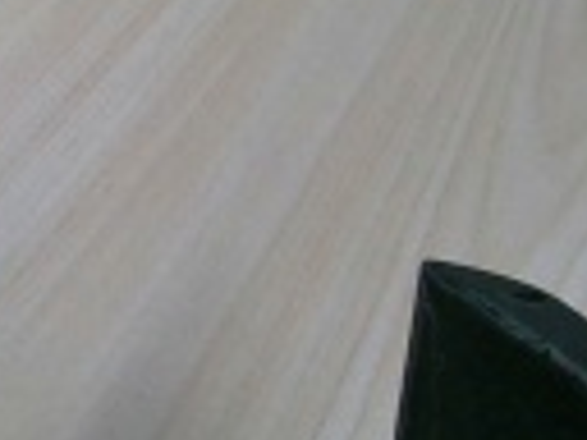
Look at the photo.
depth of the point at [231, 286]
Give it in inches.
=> Around 6.8 inches
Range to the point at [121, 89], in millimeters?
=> Around 188 millimeters
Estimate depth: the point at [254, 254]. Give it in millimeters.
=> Around 178 millimeters
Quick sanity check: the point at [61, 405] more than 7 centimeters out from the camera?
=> Yes
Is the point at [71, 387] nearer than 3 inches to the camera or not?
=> No
